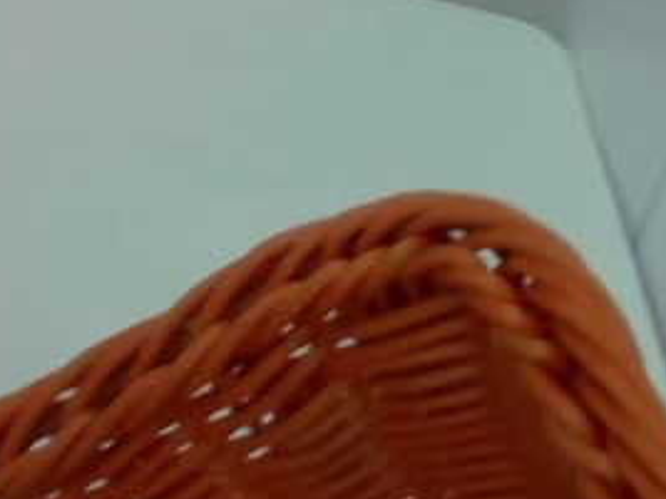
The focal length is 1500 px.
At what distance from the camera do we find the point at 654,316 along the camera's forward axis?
23.64 inches

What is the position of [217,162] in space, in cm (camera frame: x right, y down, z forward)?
(-4.6, -3.4, 60.6)

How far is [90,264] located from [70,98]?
0.346ft

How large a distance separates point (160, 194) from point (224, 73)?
0.10 meters

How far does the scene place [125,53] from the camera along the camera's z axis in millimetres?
651

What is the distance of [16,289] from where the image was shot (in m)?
0.51

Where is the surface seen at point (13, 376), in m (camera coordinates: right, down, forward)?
(-0.099, 0.040, 0.481)

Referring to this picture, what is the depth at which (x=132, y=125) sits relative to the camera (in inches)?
23.99

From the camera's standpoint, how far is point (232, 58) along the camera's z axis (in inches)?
26.52

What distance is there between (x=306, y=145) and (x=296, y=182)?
0.03 m

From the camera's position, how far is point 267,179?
60.4 cm

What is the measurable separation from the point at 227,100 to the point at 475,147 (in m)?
0.11

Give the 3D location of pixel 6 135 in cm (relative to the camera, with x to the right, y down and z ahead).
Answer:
(-12.2, -4.3, 58.2)

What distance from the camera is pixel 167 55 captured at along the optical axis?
2.166 feet

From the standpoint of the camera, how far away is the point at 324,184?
2.012 ft

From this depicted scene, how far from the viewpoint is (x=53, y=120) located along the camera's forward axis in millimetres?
598
